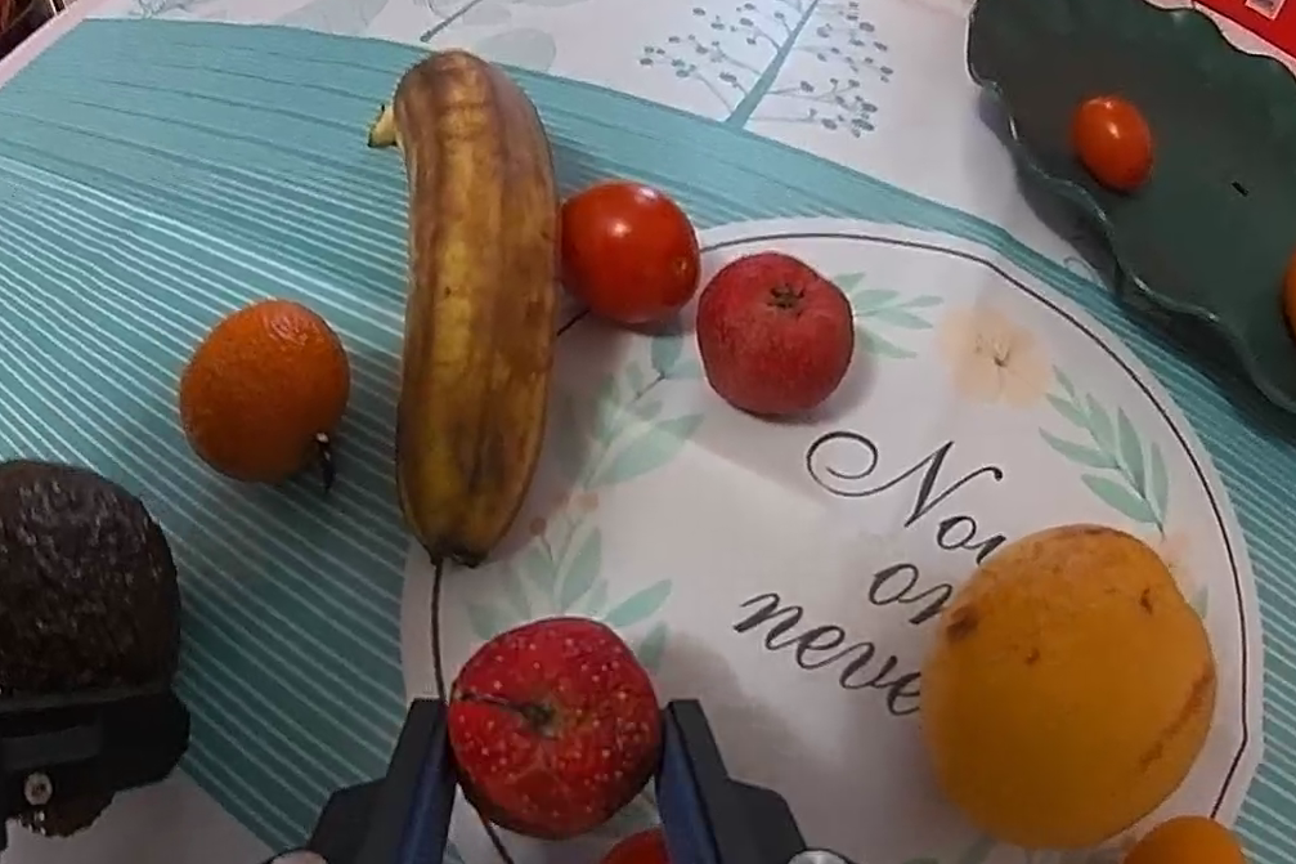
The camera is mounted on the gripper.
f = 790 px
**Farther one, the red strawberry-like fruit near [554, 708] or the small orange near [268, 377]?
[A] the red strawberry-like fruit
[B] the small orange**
B

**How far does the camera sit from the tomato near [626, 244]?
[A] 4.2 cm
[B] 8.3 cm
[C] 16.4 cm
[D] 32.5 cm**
C

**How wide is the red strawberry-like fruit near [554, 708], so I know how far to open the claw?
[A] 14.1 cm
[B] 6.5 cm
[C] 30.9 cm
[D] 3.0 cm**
D

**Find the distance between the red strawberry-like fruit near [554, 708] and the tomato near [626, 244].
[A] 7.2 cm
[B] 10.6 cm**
B

